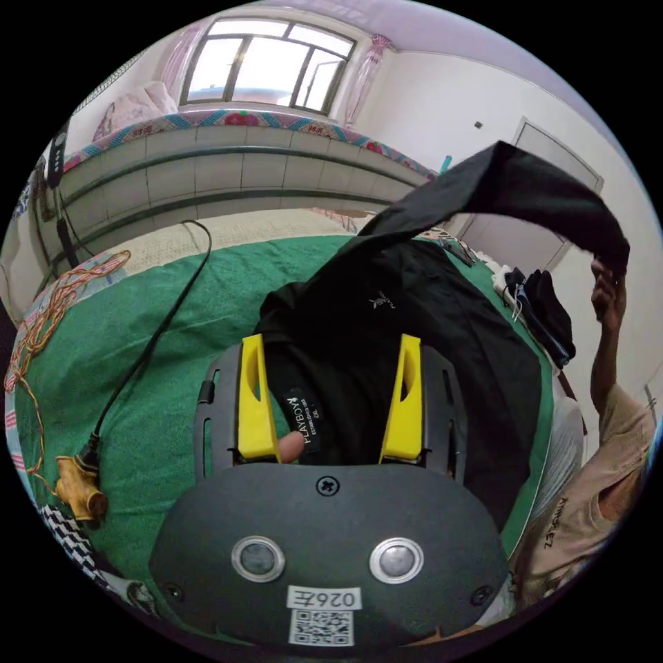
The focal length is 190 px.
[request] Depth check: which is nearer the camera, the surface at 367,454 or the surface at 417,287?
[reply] the surface at 367,454
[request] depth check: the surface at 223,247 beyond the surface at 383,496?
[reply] yes
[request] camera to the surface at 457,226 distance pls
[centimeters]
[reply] 201.2 centimetres
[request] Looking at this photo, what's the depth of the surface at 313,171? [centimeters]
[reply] 88.3 centimetres
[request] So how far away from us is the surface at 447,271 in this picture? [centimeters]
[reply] 53.1 centimetres
